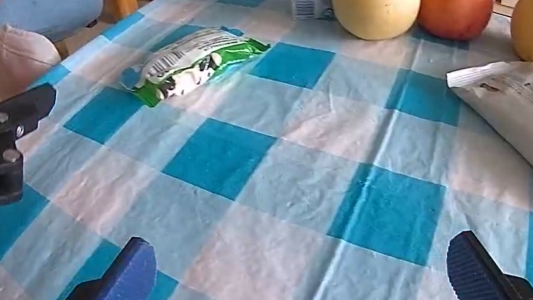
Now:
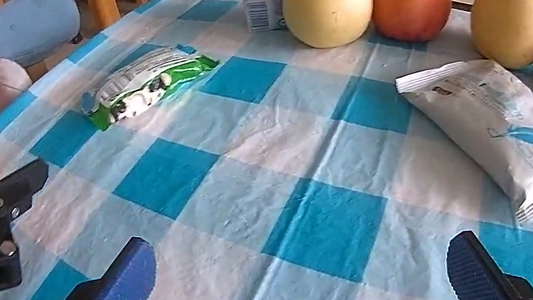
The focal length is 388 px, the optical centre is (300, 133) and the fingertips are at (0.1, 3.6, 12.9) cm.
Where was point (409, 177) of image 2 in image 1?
[463, 167]
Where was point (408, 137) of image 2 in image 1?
[459, 130]
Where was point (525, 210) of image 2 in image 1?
out of view
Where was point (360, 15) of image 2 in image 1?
[409, 10]
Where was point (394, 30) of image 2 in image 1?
[439, 27]
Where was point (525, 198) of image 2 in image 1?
out of view
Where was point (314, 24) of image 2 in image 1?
[365, 15]
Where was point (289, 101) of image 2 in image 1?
[342, 88]
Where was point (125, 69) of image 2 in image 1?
[172, 47]
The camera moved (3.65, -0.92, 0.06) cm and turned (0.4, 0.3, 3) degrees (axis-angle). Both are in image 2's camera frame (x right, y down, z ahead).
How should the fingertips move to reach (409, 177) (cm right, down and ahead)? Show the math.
Same point in image 1: (463, 167)
Lens distortion: too large to triangulate
Estimated depth ≈ 23.0 cm
Right of the camera ≈ 6.7 cm
Down from the camera ≈ 2.7 cm
Offset = (right, down, depth) - fingertips = (6.7, 2.7, 23.0) - (0.1, 3.6, 12.9) = (6.6, -0.9, 10.1) cm
Between the fingers? no
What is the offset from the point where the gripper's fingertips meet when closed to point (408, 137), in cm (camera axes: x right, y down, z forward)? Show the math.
Same point in image 1: (459, 130)
Lens distortion: too large to triangulate
Estimated depth ≈ 25.6 cm
Right of the camera ≈ 7.3 cm
Down from the camera ≈ 0.3 cm
Offset = (right, down, depth) - fingertips = (7.3, 0.3, 25.6) - (0.1, 3.6, 12.9) = (7.2, -3.3, 12.7) cm
Between the fingers? no
